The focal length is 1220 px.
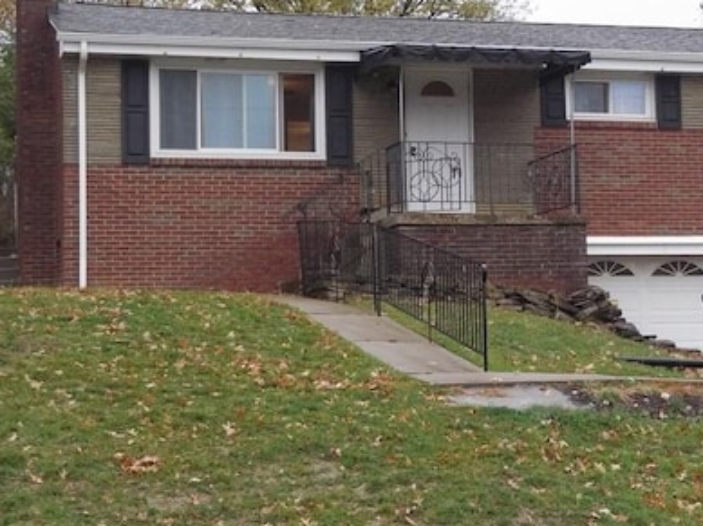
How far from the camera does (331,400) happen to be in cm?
963

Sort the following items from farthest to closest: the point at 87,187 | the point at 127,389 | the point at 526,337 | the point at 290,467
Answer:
the point at 87,187 > the point at 526,337 > the point at 127,389 > the point at 290,467

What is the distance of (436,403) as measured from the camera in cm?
976

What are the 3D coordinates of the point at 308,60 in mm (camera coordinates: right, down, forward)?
(-634, -2959, 17834)

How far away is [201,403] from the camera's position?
30.6 feet

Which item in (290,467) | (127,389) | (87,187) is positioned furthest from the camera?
(87,187)

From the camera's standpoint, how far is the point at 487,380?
1083 centimetres

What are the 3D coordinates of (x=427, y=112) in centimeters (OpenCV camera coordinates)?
(117, -231, 1874)

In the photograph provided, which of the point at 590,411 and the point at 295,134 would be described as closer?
the point at 590,411

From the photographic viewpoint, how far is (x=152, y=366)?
1038 cm

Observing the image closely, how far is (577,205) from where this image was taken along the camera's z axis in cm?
1801

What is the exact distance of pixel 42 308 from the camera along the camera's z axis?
1253 cm

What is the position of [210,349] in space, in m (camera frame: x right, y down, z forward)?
(-1.27, 0.78, 11.14)

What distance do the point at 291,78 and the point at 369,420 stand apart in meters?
9.81

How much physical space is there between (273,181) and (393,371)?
24.0 feet

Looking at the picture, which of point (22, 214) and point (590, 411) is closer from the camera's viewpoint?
point (590, 411)

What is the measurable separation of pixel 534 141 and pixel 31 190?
7.83m

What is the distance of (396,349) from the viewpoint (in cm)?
1231

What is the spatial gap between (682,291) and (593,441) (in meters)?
10.5

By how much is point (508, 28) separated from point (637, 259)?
473 centimetres

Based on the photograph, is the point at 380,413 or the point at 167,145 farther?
the point at 167,145

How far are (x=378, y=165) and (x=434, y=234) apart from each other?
198cm

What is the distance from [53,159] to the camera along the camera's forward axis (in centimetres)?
1910
